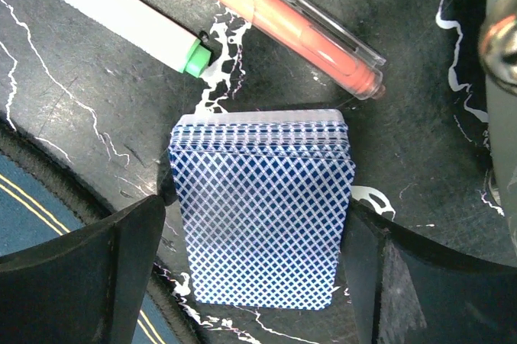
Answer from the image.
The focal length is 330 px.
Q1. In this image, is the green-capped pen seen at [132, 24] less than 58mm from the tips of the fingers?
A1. no

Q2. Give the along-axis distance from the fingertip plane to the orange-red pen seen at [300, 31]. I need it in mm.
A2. 16mm

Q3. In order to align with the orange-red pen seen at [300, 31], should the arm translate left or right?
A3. right

